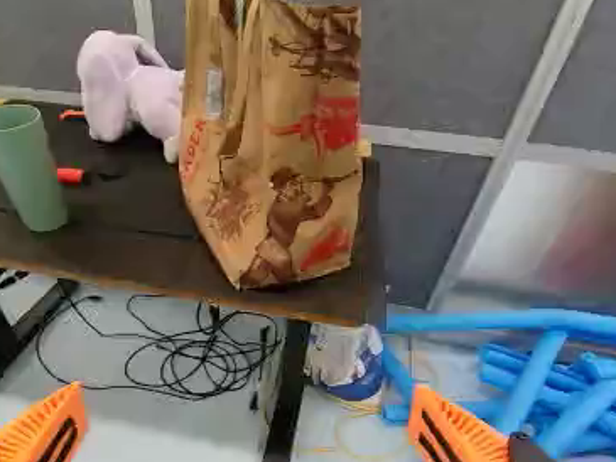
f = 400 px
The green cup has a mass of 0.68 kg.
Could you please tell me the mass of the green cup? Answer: The green cup has a mass of 0.68 kg.
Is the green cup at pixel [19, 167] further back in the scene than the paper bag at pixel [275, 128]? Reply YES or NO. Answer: YES.
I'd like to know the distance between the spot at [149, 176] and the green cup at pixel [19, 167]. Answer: About 10.3 inches.
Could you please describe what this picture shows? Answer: A printed brown bag, a pale plush toy and a green cup sit on a dark table, with tangled black cables and blue tubes below and orange gripper fingers at the bottom edge.
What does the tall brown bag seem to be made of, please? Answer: It seems to be made of paper.
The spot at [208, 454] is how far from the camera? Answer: About 36.5 inches.
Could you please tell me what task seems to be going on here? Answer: Possibly tabletop object handling with a gripper.
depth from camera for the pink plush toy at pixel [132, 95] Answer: About 32.4 inches.
